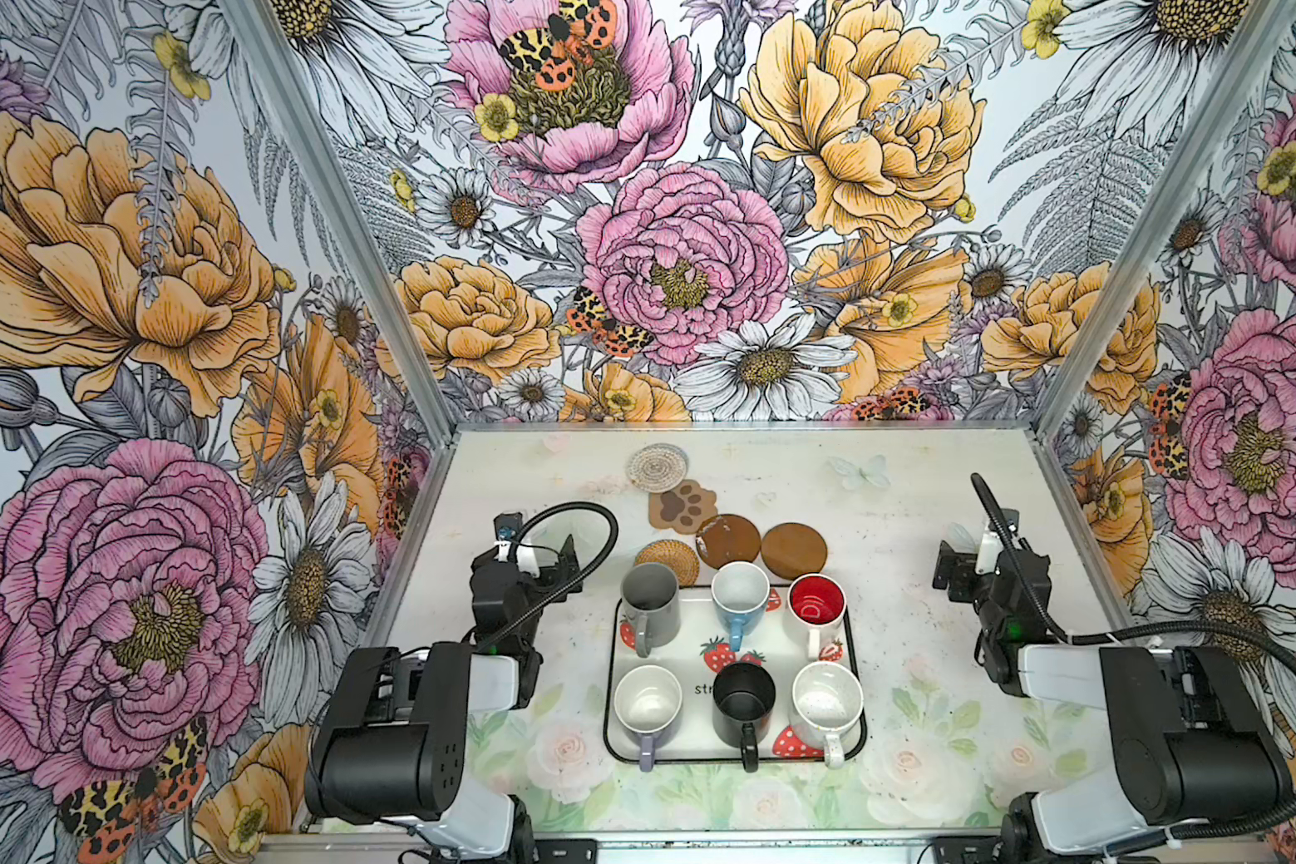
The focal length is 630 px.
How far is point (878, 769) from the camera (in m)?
0.832
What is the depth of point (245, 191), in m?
0.770
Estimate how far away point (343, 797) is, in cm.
44.4
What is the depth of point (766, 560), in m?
1.048
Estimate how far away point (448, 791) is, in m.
0.473
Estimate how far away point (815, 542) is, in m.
1.065
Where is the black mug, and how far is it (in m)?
(745, 693), 0.879 m
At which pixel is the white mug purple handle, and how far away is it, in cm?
(648, 700), 87.5 cm
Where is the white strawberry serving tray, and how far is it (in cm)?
(776, 641), 95.1 cm
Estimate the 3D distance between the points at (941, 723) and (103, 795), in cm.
92.1
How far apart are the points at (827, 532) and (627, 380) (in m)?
0.474
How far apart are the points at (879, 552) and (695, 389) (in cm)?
46.2
